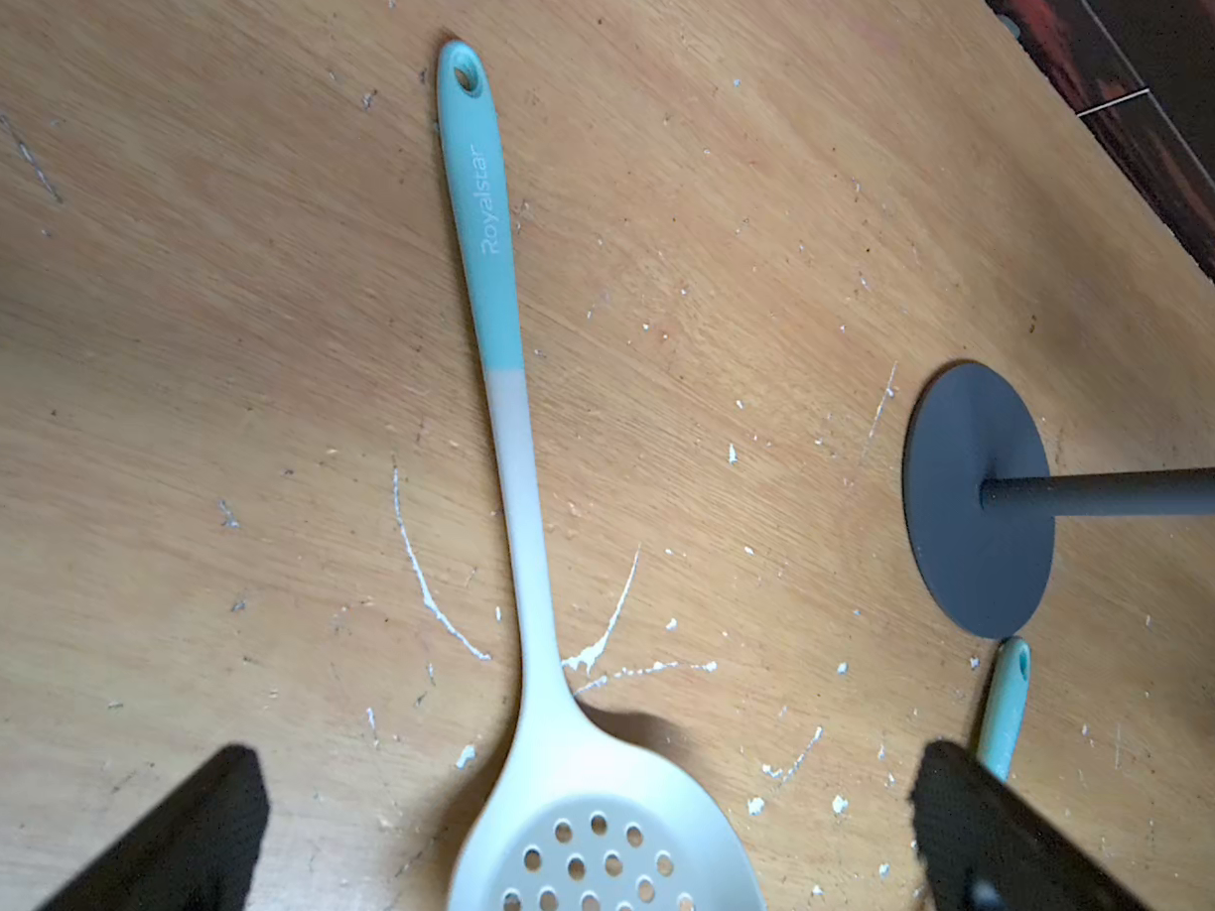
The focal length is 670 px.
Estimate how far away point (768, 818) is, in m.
0.270
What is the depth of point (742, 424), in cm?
28.7
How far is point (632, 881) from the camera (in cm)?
21.8
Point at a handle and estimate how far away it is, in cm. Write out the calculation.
Location: (468, 118)
Endpoints: (457, 41), (549, 707)
Apparent size = sqrt((549 - 457)^2 + (707 - 41)^2) = 672 px
Actual size: about 21.2 cm
Distance from the camera = focal length * actual size / apparent size = 670 * 21.2 / 672 = 21.1 cm
